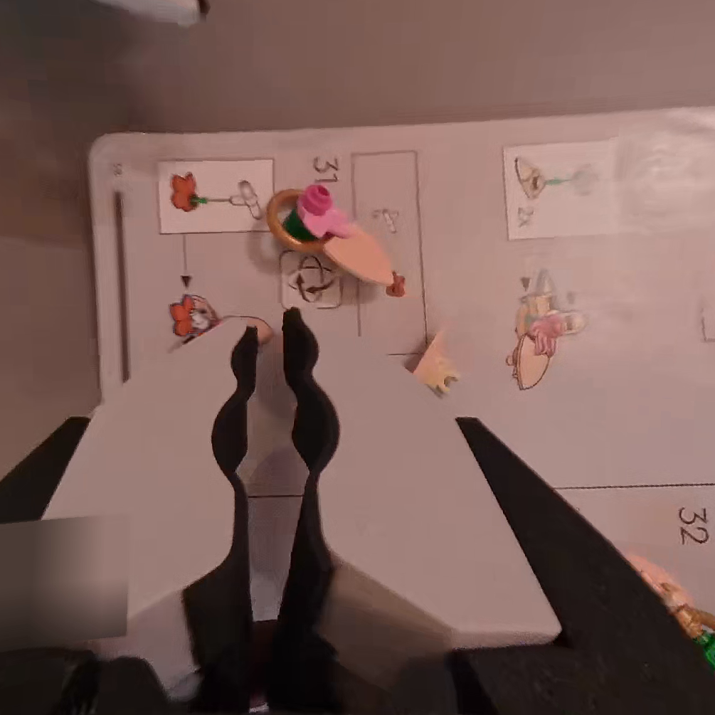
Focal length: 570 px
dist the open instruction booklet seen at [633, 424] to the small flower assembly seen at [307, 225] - 10 cm
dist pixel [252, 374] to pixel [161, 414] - 3 cm
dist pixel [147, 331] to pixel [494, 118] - 11 cm
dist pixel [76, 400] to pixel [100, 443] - 7 cm
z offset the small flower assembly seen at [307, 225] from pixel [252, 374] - 3 cm
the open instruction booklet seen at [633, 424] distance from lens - 15 cm
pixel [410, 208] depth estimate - 16 cm
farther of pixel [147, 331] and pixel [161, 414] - pixel [147, 331]
